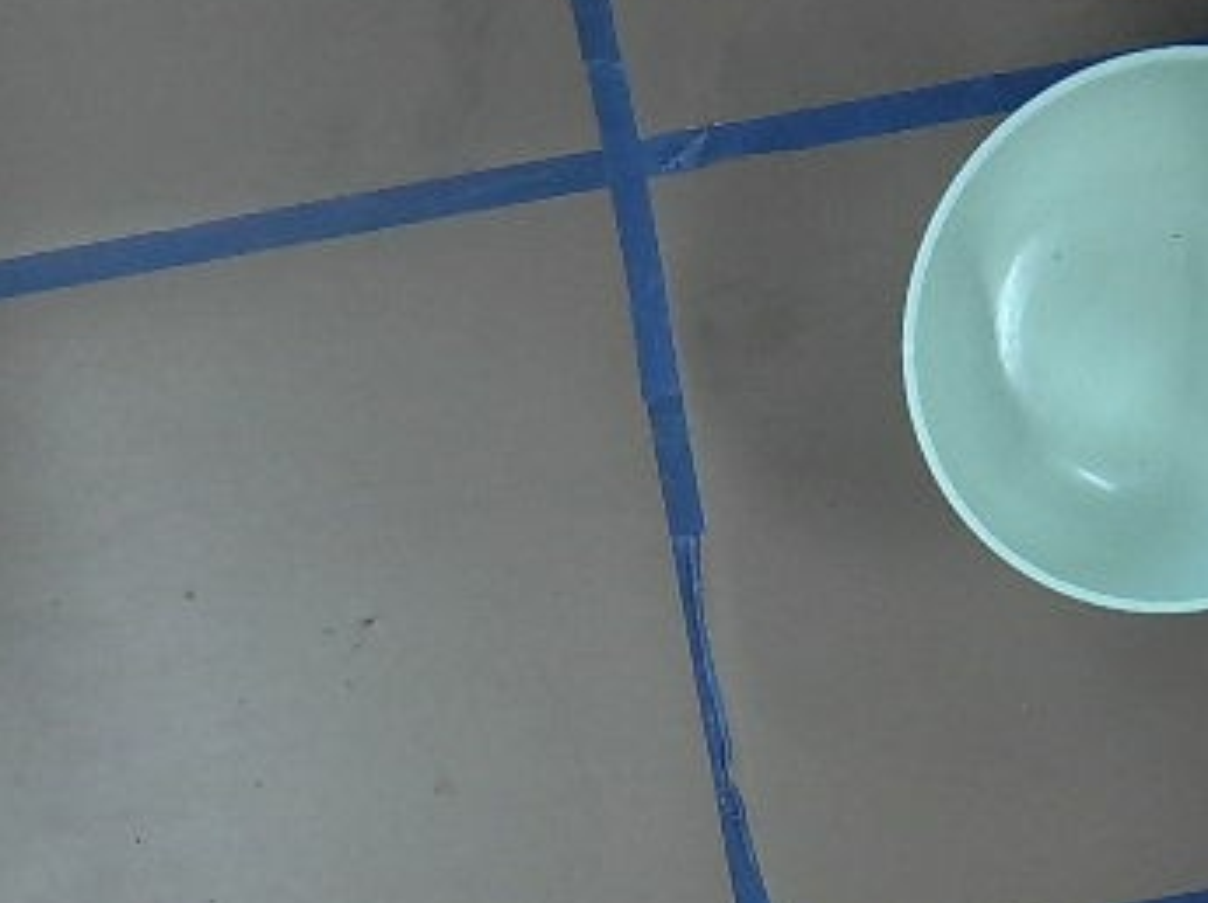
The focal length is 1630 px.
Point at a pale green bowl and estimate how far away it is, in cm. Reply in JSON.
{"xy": [1178, 323], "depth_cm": 44.6}
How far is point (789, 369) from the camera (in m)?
0.450
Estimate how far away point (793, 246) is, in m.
0.442
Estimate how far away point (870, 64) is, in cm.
43.2
